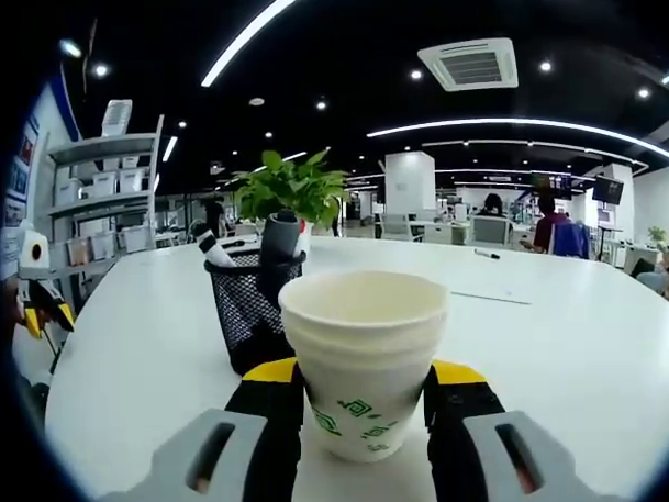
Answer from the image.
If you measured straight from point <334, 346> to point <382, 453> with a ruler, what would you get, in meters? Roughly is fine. About 0.08 m, straight-line.
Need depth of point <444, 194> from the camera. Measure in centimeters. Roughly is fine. The camera is 537 cm from point <444, 194>.
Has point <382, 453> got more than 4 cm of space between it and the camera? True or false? true
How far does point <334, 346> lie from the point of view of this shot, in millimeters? Approximately 65 mm.
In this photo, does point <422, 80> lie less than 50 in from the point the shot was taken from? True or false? false
